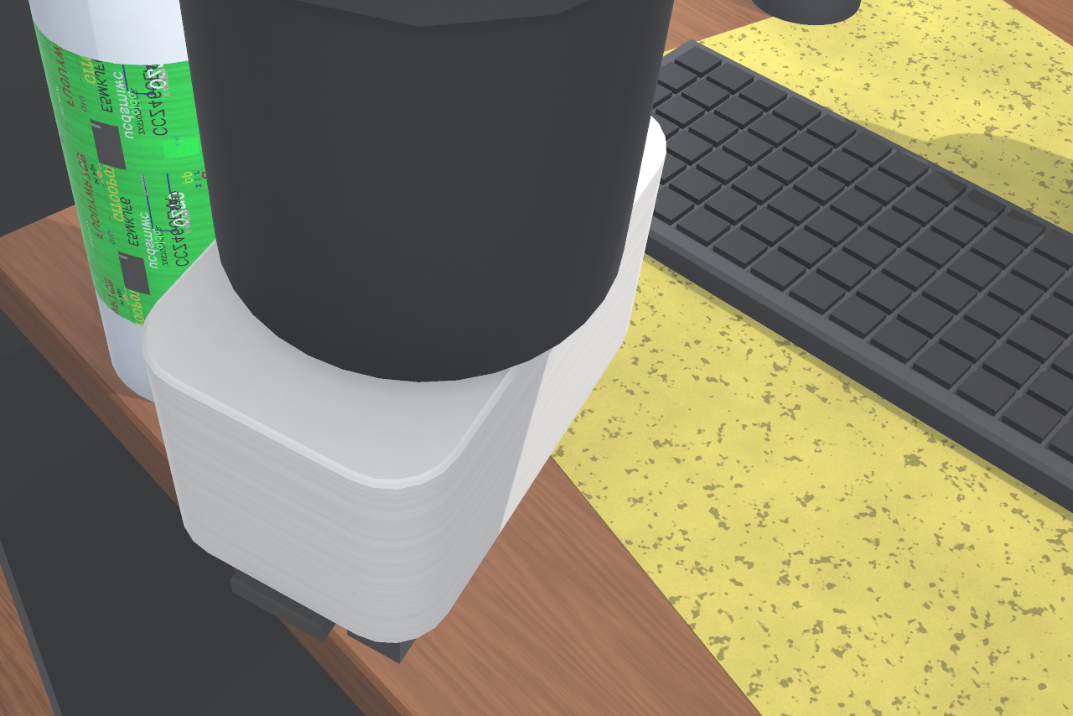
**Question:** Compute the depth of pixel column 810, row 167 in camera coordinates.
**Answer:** ~62.4cm.

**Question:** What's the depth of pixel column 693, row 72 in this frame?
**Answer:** ~67.0cm.

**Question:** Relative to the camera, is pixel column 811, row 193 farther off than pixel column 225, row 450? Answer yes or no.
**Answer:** Yes.

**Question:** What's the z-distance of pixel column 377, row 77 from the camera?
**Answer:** ~17.5cm.

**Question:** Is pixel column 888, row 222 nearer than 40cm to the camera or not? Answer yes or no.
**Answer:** No.

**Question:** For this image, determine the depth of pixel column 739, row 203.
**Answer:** ~59.9cm.

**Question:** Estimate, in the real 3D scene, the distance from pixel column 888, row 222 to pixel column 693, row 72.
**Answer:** ~13.0cm.

